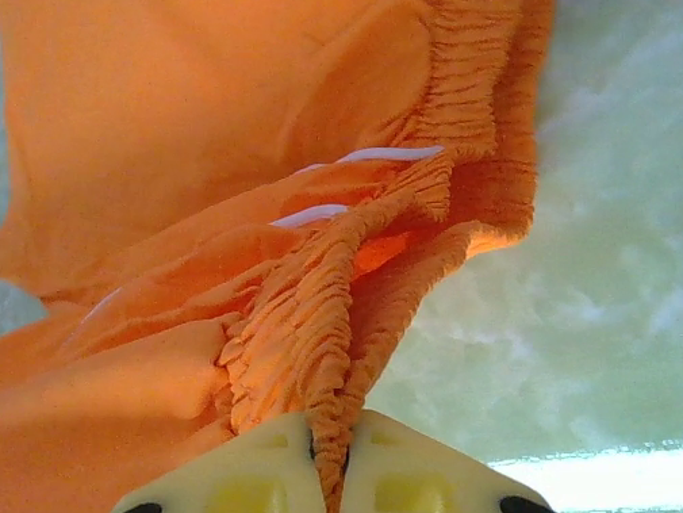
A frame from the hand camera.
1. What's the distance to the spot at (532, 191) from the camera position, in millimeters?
Estimated at 230 millimeters.
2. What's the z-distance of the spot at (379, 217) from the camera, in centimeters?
About 18 centimeters from the camera.
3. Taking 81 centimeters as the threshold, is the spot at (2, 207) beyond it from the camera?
no
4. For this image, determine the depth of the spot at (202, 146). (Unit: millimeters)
Looks like 336 millimeters.
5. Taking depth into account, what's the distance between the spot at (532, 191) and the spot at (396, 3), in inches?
I get 4 inches.
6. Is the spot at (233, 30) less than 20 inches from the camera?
yes
